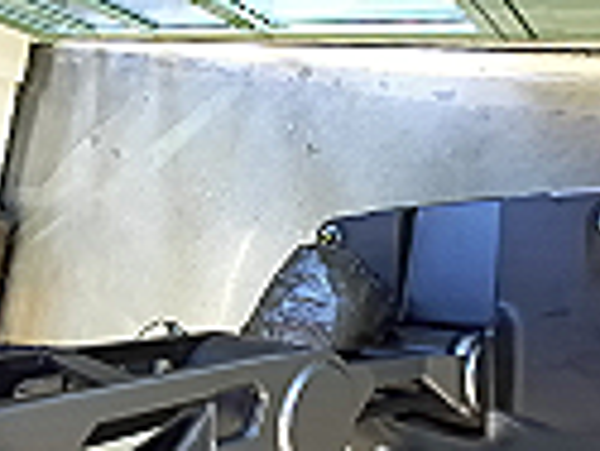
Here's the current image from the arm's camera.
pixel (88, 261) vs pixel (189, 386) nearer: Pixel (189, 386)
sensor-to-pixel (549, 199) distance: 70.7 centimetres
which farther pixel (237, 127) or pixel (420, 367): Pixel (237, 127)
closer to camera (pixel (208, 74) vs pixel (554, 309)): Pixel (554, 309)
